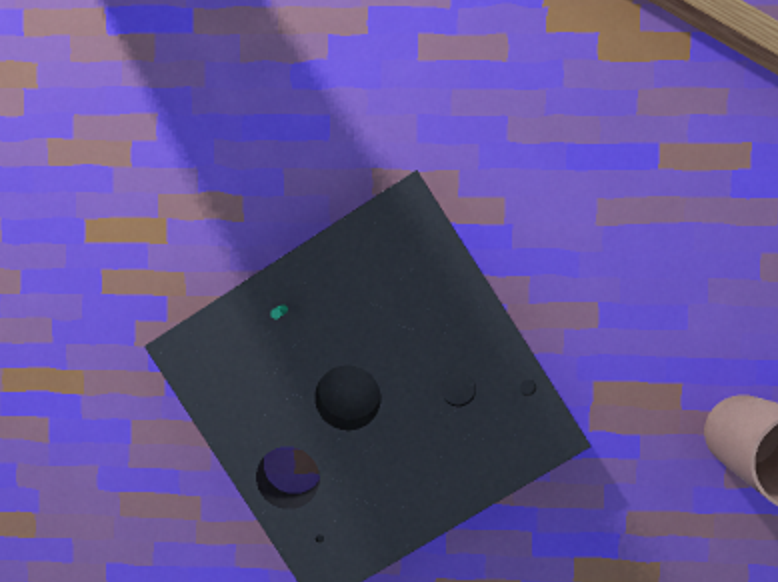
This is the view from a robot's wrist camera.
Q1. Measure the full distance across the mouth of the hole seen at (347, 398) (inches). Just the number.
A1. 1.5

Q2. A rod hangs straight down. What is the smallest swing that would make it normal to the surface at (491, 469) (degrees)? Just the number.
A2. 0

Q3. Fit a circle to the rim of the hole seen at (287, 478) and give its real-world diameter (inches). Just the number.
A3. 1.5

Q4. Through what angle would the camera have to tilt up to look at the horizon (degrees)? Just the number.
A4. 86

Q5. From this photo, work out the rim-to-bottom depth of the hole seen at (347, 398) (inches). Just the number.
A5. 0.9

